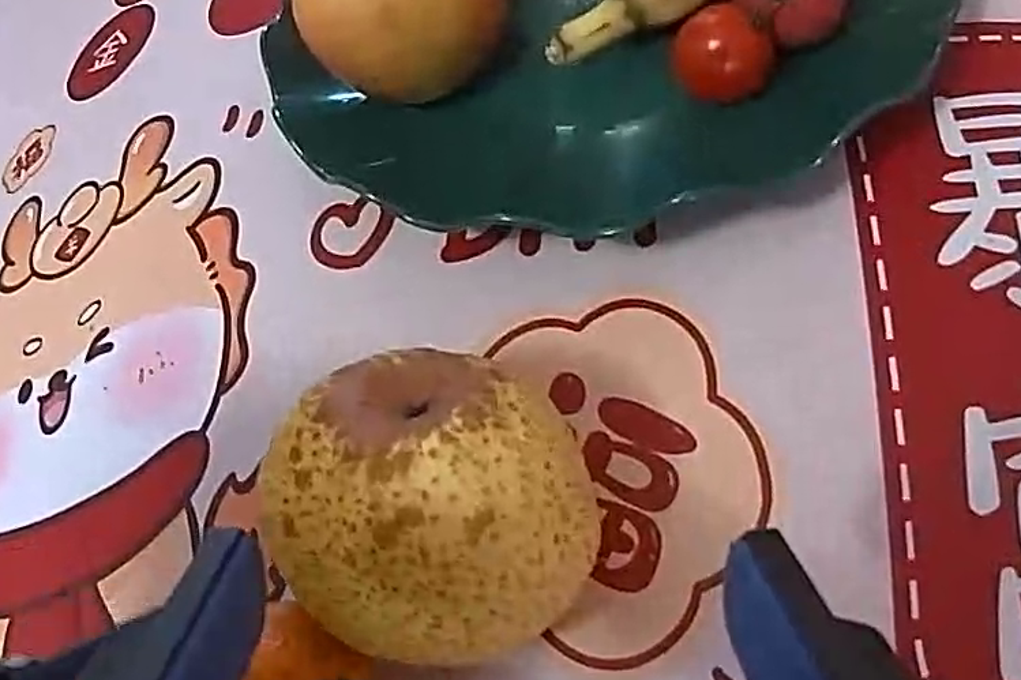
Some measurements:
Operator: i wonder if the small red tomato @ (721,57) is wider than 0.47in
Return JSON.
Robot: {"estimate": true}
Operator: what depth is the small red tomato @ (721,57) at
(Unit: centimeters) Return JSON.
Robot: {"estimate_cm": 20.9}
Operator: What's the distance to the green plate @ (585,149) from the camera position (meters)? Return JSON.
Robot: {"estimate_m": 0.229}
